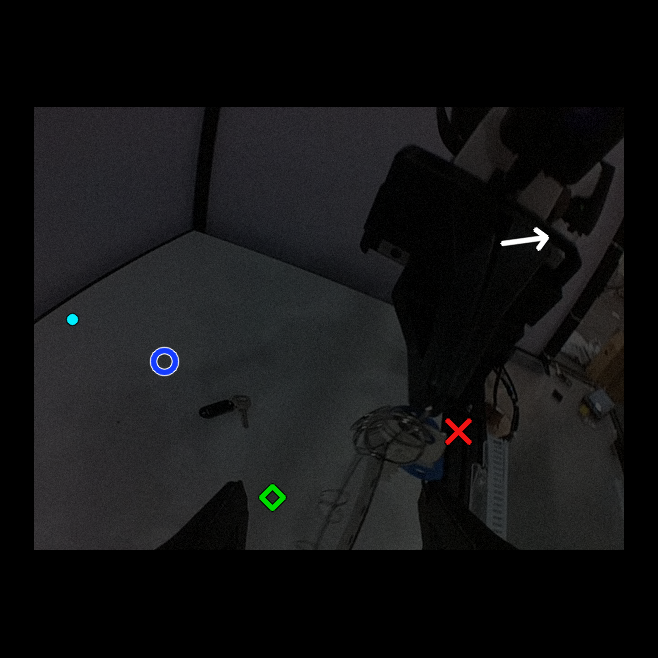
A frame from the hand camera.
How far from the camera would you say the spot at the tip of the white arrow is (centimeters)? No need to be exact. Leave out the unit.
12
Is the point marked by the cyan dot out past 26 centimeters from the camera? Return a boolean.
true
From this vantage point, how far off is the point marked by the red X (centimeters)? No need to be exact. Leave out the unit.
46
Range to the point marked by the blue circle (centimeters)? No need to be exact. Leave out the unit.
43
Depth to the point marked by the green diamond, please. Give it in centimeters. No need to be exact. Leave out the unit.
32
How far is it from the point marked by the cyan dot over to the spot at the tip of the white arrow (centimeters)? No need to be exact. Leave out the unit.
64
